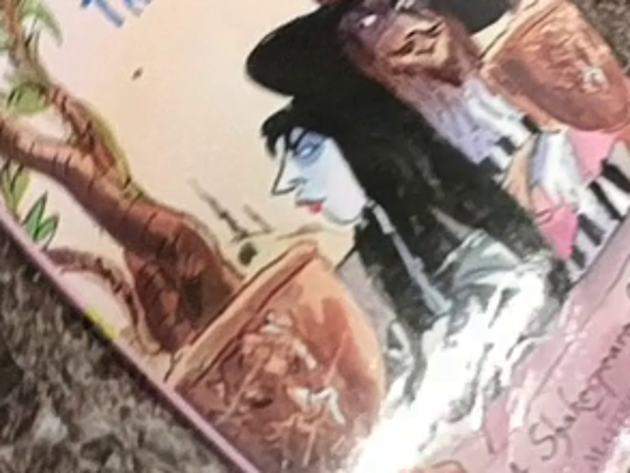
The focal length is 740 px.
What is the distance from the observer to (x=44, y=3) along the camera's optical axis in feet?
0.394

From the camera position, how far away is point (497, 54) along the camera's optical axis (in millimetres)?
153

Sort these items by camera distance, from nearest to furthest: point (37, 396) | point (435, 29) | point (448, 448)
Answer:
point (37, 396)
point (448, 448)
point (435, 29)

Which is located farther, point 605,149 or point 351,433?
point 605,149

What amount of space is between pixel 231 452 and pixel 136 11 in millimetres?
77

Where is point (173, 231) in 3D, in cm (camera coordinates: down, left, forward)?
(-0.1, 2.3, 12.0)

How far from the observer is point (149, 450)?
11.4 cm

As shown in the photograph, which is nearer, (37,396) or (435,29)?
(37,396)

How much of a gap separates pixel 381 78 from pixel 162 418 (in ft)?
0.247

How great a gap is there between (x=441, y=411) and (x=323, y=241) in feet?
0.123

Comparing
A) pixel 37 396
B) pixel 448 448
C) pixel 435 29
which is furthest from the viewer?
pixel 435 29

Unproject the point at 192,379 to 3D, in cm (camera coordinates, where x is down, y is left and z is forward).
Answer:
(2.2, 2.0, 11.4)

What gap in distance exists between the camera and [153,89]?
0.408 feet

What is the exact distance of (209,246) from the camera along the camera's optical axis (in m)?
0.122

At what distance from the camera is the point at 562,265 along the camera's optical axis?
0.483ft

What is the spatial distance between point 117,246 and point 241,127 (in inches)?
1.21

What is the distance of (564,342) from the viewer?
14.3cm

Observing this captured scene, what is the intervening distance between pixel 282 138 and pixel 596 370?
0.080 metres

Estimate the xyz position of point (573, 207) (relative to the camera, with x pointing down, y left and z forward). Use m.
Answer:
(-0.007, -0.055, 0.152)

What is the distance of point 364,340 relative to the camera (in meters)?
0.128

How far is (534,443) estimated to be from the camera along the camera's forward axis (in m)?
0.136

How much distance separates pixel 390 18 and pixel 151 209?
6.3 centimetres

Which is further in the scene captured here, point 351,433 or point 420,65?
point 420,65
